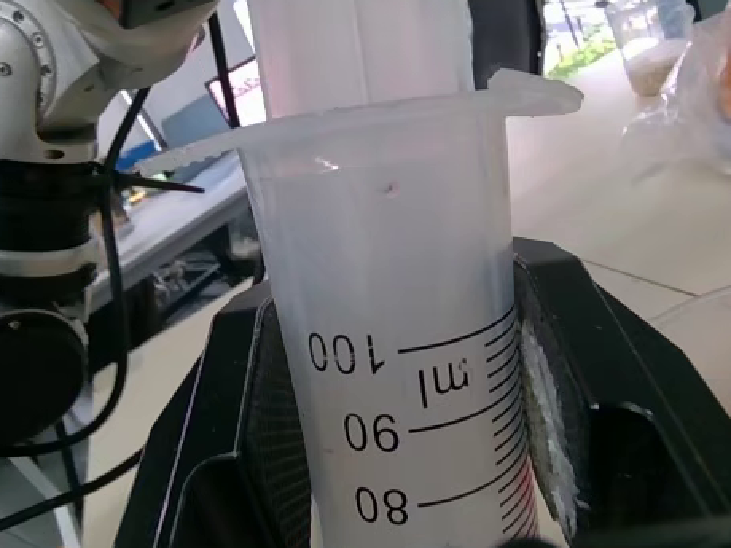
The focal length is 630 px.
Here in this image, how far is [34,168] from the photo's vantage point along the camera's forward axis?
251mm

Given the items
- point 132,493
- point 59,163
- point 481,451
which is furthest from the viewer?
point 59,163

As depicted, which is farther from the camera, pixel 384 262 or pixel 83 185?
pixel 83 185

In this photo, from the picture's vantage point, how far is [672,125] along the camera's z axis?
44.8cm

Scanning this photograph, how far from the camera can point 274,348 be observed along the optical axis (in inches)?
3.12

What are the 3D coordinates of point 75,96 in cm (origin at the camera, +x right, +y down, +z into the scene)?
(-11.6, -7.1, 24.4)

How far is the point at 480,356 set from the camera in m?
0.078

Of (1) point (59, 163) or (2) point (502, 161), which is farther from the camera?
(1) point (59, 163)

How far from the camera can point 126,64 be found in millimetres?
236

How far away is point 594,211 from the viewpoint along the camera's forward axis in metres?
0.474

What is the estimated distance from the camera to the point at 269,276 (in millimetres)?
82

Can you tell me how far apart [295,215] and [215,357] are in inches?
0.76

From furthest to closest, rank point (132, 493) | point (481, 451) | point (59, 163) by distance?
point (59, 163), point (481, 451), point (132, 493)

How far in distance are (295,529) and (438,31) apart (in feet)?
0.198

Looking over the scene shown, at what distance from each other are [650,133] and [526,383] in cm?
45.8

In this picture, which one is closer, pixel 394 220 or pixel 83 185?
pixel 394 220

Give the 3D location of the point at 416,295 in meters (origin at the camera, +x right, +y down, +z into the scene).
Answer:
(0.006, 0.002, 0.074)

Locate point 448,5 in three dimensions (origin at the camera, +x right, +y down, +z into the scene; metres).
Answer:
(0.010, -0.033, 0.075)

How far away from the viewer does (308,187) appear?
72 millimetres

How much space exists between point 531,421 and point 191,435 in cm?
4.7

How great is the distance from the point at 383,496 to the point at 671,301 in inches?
12.47

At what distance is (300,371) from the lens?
8.0 cm

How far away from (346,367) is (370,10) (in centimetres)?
4.2
